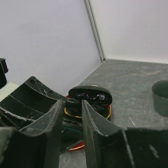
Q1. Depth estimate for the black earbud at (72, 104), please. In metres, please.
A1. 0.159 meters.

